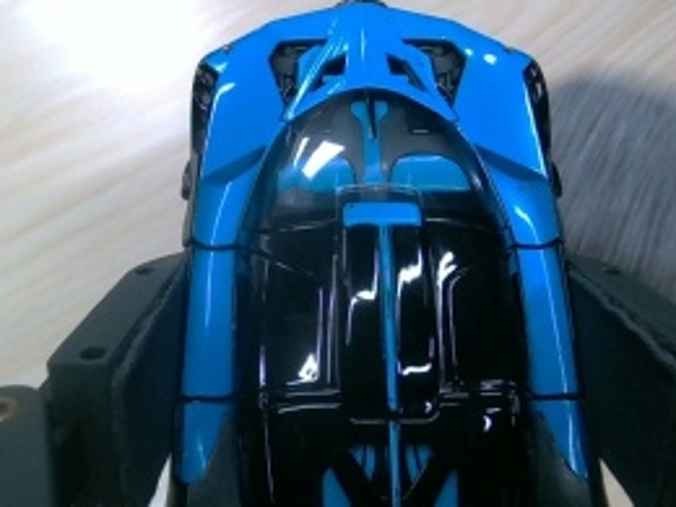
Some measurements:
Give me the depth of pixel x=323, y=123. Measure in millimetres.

Approx. 91 millimetres

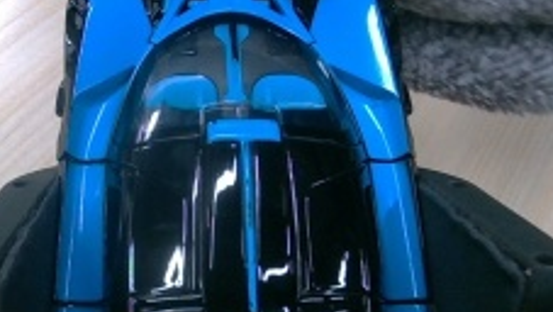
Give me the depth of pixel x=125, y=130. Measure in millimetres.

Approx. 82 millimetres

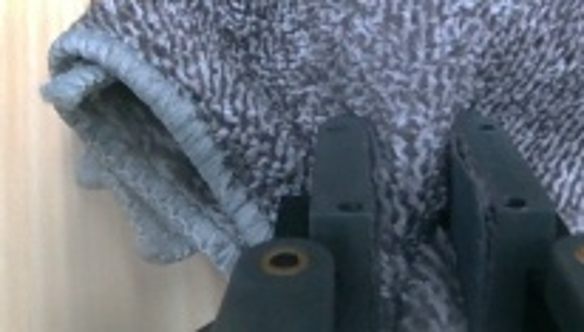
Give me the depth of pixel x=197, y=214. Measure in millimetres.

Approx. 104 millimetres

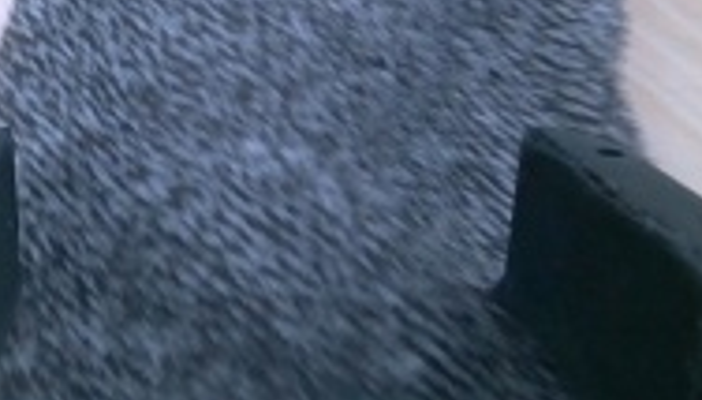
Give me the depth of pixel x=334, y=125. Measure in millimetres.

Approx. 139 millimetres

